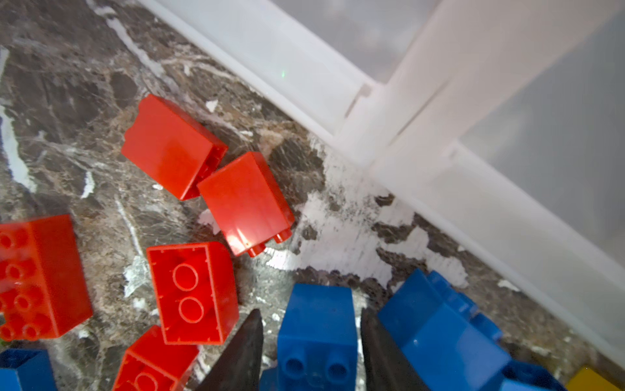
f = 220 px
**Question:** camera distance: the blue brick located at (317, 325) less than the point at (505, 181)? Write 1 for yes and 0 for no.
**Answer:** 0

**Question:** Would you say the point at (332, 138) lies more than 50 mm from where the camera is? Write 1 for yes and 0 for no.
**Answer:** 1

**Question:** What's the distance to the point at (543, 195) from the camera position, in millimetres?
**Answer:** That's 101 mm.

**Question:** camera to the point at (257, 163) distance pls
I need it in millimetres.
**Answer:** Depth: 101 mm.

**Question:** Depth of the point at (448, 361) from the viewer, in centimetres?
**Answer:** 8.6 cm or so.

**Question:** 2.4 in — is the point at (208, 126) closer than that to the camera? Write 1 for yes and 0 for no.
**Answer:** 0

